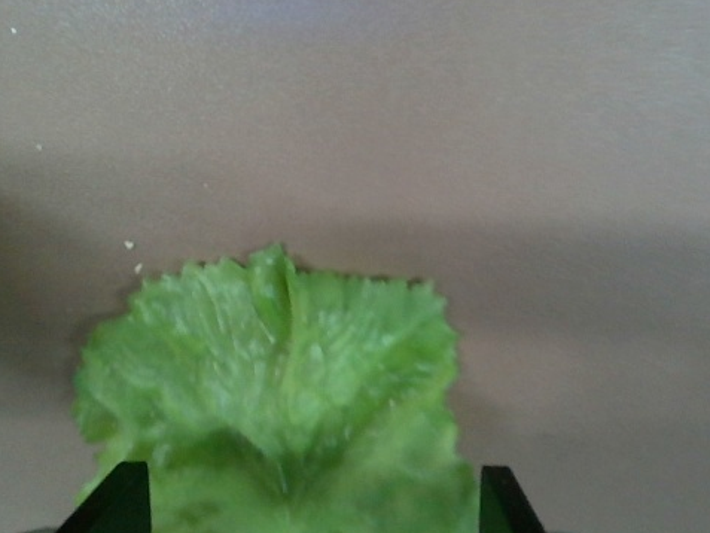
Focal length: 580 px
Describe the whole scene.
A bright green, ruffled leaf that looks like lettuce lies on a plain grayish-brown surface. Two dark gripper tips show at the bottom edge, one on each side of the leaf. A few tiny pale crumbs are scattered on the surface to the left.
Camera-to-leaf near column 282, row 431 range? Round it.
6 inches
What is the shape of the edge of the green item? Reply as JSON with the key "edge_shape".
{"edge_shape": "jagged and ruffled"}
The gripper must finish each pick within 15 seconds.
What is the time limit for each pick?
The time limit for each pick is 15 seconds.
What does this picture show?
It shows a close view of a leafy green piece, likely lettuce, on a plain surface with dark gripper tips at the bottom of the frame.
